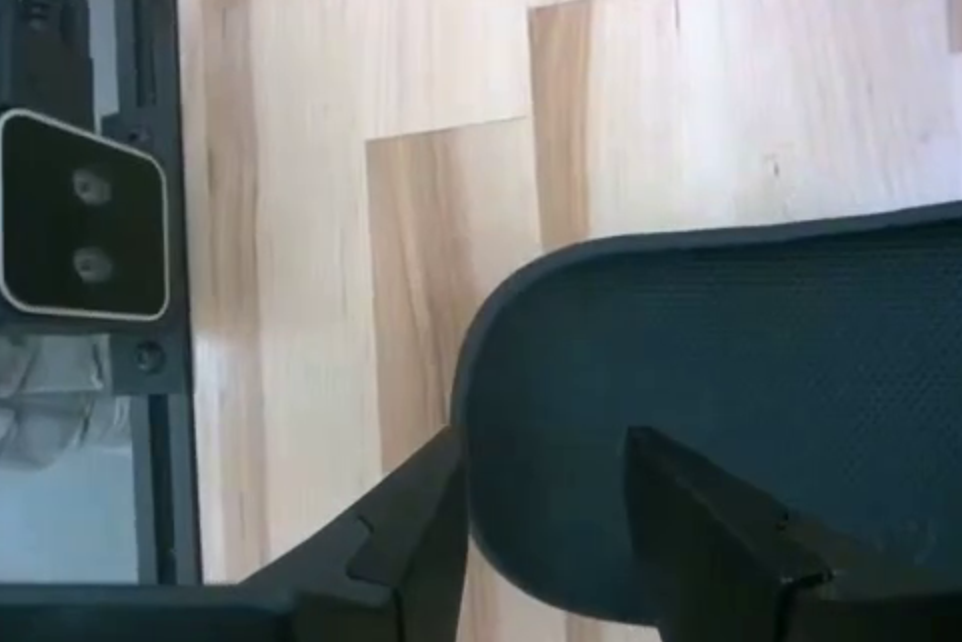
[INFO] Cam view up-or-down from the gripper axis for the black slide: up
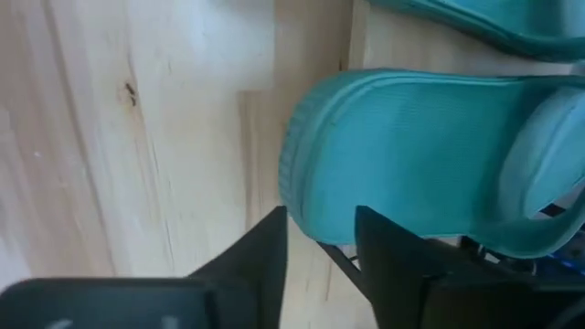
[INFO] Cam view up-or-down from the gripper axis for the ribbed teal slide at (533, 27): up
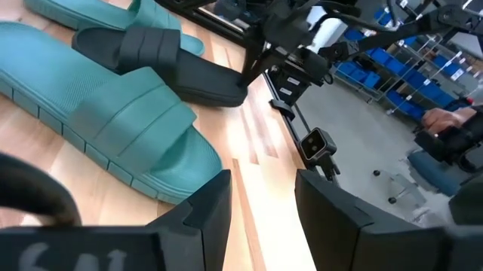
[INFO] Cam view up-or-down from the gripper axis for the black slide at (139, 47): up
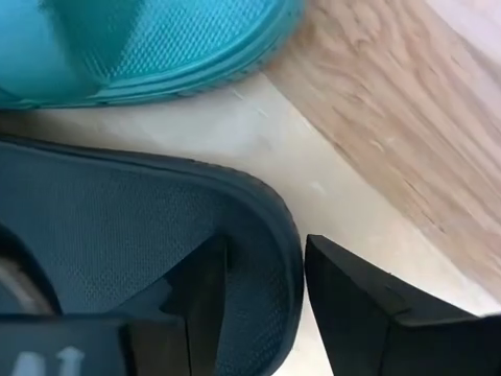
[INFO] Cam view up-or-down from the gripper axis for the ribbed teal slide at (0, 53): up
